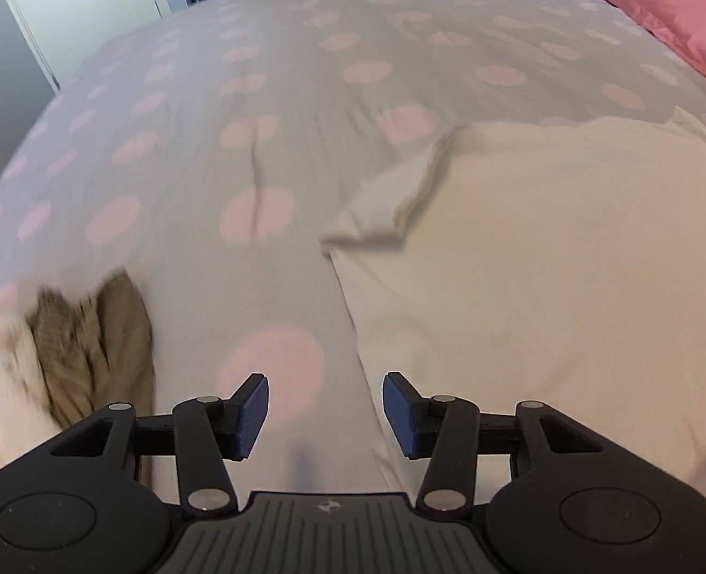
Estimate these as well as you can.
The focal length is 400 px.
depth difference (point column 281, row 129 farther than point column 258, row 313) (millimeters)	139
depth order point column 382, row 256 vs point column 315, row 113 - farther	point column 315, row 113
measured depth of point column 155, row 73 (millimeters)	642
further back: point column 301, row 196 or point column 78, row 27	point column 78, row 27
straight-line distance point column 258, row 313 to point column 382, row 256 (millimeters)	100
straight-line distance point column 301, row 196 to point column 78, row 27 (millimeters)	2286
